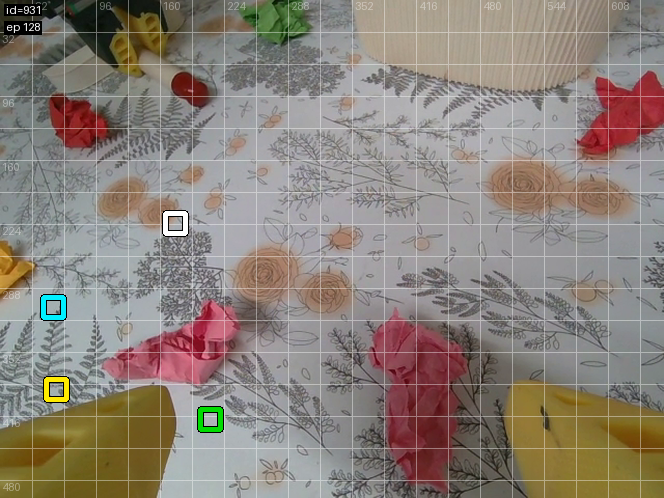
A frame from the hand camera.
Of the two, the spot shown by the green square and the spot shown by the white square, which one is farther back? the spot shown by the white square
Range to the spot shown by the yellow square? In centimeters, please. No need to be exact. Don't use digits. twenty-three centimetres
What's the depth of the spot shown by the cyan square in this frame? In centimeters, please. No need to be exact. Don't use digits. twenty-seven centimetres
